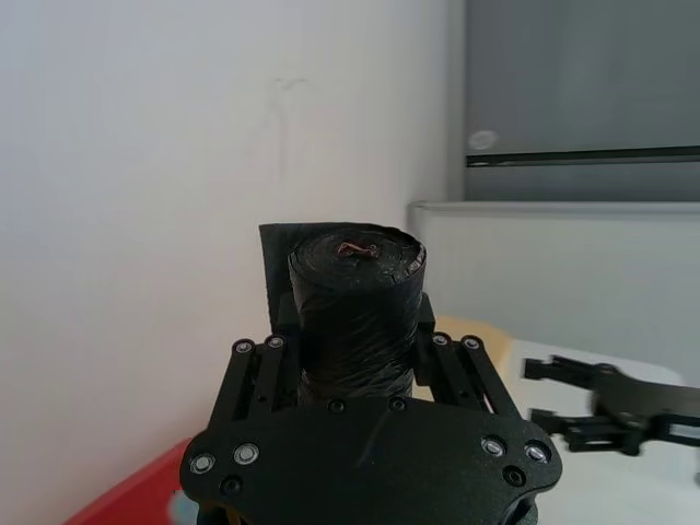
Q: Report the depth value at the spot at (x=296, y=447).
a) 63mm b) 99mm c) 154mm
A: b
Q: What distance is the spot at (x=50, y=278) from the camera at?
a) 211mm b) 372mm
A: b
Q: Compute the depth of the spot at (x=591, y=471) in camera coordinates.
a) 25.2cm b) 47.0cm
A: b
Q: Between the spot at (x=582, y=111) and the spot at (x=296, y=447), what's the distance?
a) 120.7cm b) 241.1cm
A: a
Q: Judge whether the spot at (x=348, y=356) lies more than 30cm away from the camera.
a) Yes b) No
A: b
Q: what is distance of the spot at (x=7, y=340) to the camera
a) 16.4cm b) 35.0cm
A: b
